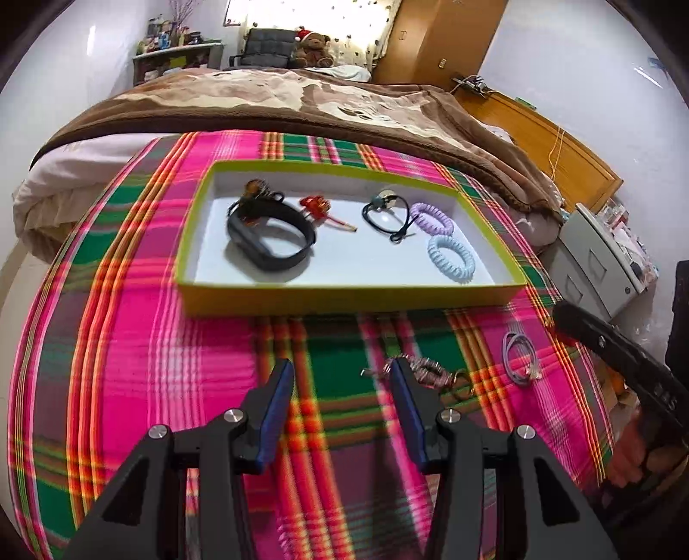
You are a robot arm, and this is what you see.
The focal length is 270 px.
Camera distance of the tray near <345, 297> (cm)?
~15.4 cm.
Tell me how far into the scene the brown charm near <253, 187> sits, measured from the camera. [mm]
~198 mm.
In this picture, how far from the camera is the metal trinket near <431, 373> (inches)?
~6.3 in.
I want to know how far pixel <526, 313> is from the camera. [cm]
~23.2 cm.
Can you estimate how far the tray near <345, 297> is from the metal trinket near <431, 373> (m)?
~0.075 m.
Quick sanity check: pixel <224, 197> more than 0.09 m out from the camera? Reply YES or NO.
YES.
